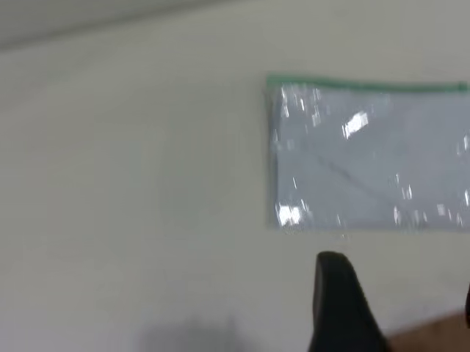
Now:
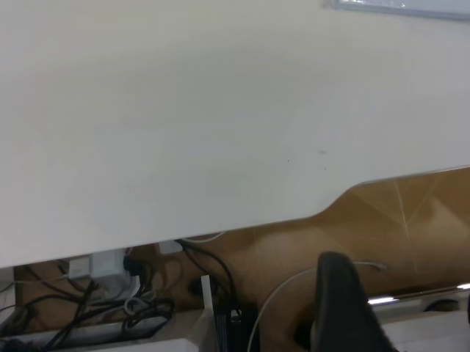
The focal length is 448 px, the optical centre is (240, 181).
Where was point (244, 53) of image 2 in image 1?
[210, 268]
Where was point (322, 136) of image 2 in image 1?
[276, 327]
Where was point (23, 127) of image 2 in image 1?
out of view
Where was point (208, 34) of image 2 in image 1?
[181, 257]
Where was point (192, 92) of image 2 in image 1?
[173, 304]
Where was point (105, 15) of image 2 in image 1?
[100, 251]
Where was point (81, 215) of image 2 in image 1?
out of view
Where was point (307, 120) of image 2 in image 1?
[263, 315]
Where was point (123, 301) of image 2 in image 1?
out of view
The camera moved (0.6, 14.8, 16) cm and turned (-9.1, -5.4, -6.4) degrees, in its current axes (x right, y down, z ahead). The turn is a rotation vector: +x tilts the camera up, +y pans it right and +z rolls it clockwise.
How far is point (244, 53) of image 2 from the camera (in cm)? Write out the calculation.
In image 1: (210, 268)
Lens distortion: small
Without the rotation = (210, 268) rotated by (9.1, 5.4, 6.4) degrees = (247, 194)
Parallax in y = 194 - 53 = 141 px
Pixels from centre = 194 - 181 = 13 px
Depth = (focal length * move down - pixels from centre * move ahead) / parallax = (448 * 14.8 - 13 * 16) / 141 = (6630.4 - 208) / 141 = 6422.4 / 141 = 45.5 cm
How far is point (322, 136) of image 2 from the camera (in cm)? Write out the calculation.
In image 1: (276, 327)
Lens distortion: small
Without the rotation = (276, 327) rotated by (9.1, 5.4, 6.4) degrees = (304, 258)
Parallax in y = 258 - 136 = 122 px
Pixels from centre = 258 - 181 = 77 px
Depth = (focal length * move down - pixels from centre * move ahead) / parallax = (448 * 14.8 - 77 * 16) / 122 = (6630.4 - 1232) / 122 = 5398.4 / 122 = 44.2 cm
